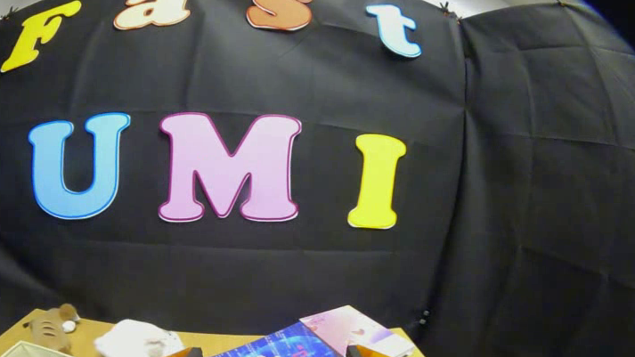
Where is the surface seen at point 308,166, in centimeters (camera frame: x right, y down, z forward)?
(-2.2, -3.5, 76.5)

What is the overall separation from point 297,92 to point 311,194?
317 mm

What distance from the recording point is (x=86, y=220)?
0.59m

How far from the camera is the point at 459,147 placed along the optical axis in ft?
3.02

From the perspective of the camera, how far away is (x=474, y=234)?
0.84 metres

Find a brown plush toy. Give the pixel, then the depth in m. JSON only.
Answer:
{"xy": [54, 326], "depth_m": 0.401}

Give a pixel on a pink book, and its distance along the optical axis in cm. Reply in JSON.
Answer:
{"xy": [352, 329], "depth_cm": 55.3}

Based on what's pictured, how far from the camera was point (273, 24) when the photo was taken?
2.418 ft

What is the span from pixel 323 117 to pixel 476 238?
633 mm

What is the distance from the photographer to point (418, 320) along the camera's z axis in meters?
0.91

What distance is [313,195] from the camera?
77.0 cm

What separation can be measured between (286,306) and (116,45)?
3.314ft

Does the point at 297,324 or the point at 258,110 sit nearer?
the point at 297,324

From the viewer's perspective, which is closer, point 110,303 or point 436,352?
point 110,303

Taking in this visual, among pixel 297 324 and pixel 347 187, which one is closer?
pixel 297 324

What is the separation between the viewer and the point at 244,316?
710 mm

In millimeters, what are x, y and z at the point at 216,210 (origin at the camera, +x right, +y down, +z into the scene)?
(-250, 87, 695)

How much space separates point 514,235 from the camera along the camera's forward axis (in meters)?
0.72

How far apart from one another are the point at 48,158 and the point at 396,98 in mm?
1018
